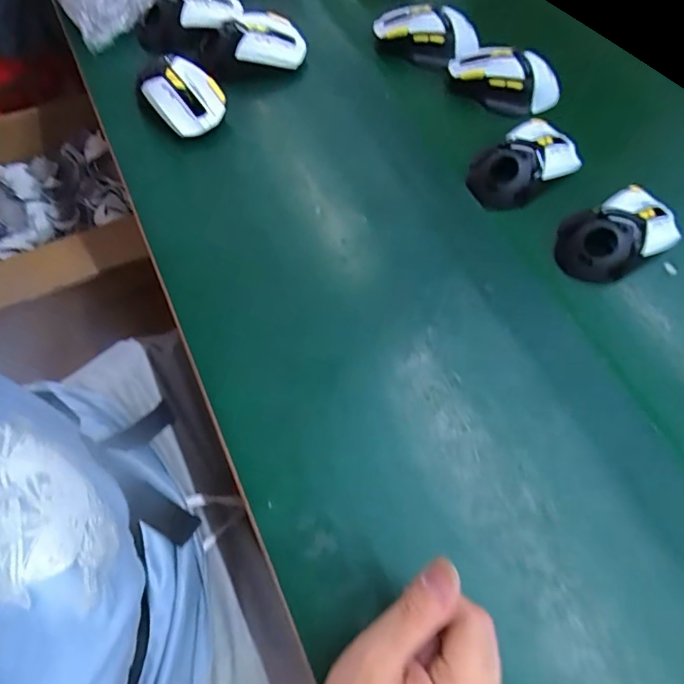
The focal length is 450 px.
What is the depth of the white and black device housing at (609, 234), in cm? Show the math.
Opposite edges: (558, 266), (669, 209)
True span: about 11.4 cm
Span in pixels = sqrt((669 - 558)^2 + (266 - 209)^2) = 125 px
Distance from the camera = focal length * true span / span in pixels = 450 * 11.4 / 125 = 41.0 cm
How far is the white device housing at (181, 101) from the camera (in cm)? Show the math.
Opposite edges: (149, 62), (216, 128)
True span: about 9.8 cm
Span in pixels = sqrt((216 - 149)^2 + (128 - 62)^2) = 94 px
Distance from the camera = focal length * true span / span in pixels = 450 * 9.8 / 94 = 46.9 cm
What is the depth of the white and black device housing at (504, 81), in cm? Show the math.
Opposite edges: (449, 83), (560, 83)
True span: about 12.4 cm
Span in pixels = 560 - 449 = 111 px
Distance from the camera = focal length * true span / span in pixels = 450 * 12.4 / 111 = 50.3 cm
